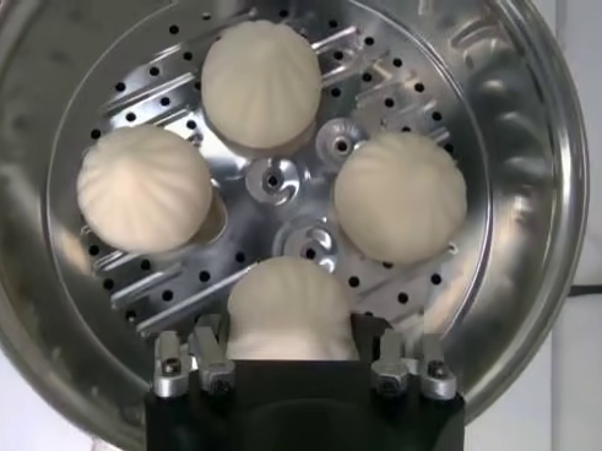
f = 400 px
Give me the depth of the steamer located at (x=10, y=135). 20.2 cm
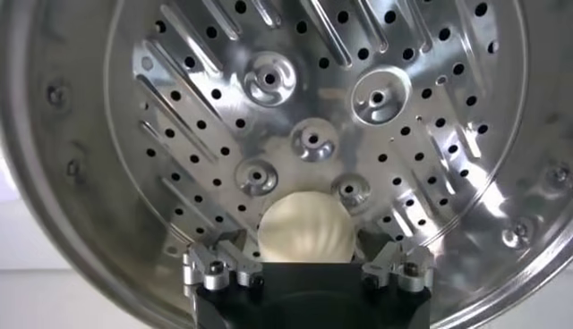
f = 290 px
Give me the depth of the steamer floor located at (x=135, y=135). 20.9 cm
